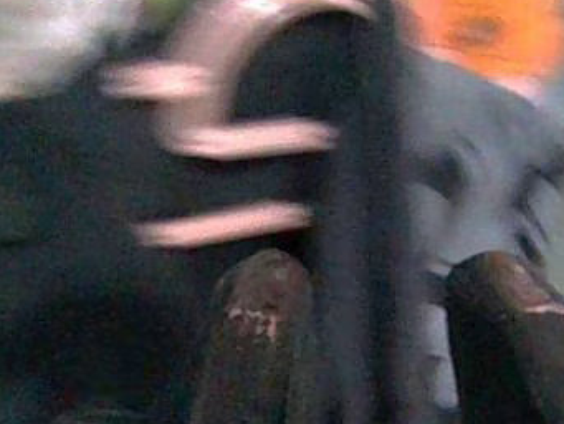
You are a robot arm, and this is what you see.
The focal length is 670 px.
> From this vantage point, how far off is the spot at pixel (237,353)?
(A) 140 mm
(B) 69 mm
B
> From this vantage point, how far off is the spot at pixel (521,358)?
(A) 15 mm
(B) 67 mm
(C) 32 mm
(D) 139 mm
B
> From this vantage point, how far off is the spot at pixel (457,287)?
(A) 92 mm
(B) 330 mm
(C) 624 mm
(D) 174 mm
A
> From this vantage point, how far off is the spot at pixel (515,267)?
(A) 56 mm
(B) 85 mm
B
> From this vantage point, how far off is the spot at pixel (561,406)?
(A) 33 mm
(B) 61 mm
B
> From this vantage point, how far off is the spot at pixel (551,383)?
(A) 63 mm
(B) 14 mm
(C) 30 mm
A
